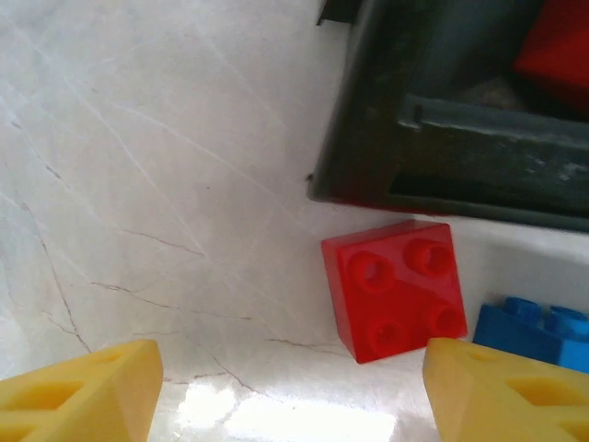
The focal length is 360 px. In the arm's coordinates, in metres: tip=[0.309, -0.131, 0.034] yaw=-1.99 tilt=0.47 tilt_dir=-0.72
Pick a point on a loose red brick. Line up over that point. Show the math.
Loose red brick: at (396, 291)
Where the gripper would land: (283, 338)
Offset right in the picture ≈ 0.028 m
Offset up in the picture ≈ 0.017 m
Picture right, in the arm's axes = (cos(yaw), sin(yaw)) = (cos(-1.99), sin(-1.99)) = (-0.407, -0.913)
Picture up, in the arm's axes = (-sin(yaw), cos(yaw)) = (0.913, -0.407)
Move = offset right · picture right + offset up · picture up = 0.028 · (-0.407, -0.913) + 0.017 · (0.913, -0.407) = (0.004, -0.032) m
Target = tip + move = (0.309, -0.131) + (0.004, -0.032) = (0.313, -0.163) m
Distance to move = √(0.004² + (-0.032)²) = 0.032 m
Already lined up (within 0.02 m)? 0.032 ≥ 0.02, so no
